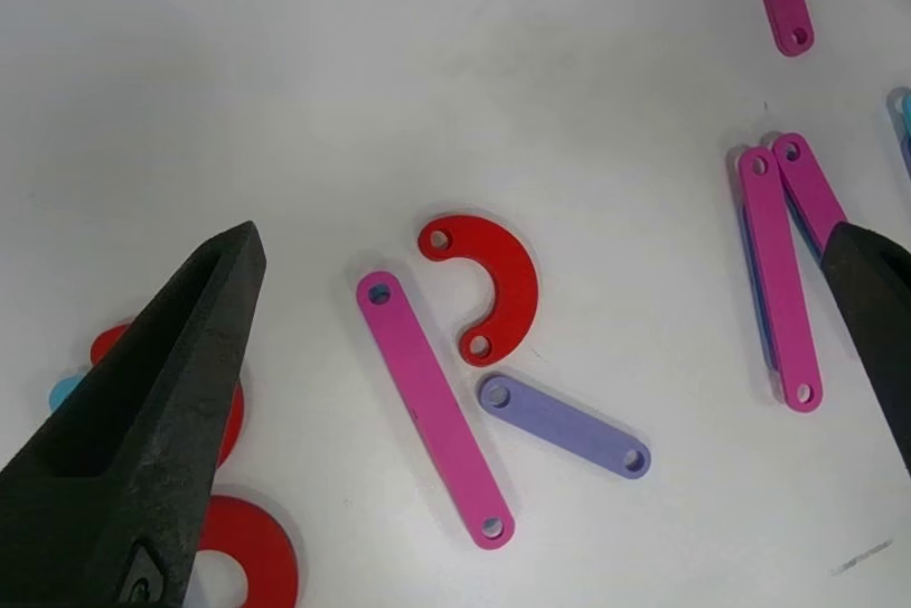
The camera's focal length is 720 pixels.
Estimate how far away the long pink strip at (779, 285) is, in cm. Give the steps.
Actual size ≈ 13.1 cm
Opposite edges: (752, 148), (804, 411)
Size in pixels = √((804 − 752)² + (411 − 148)²) = 268 px
Distance = focal length × actual size ÷ size in pixels = 720 × 13.1 ÷ 268 = 35.2 cm
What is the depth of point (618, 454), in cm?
33.3
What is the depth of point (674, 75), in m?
0.353
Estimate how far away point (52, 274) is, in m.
0.292
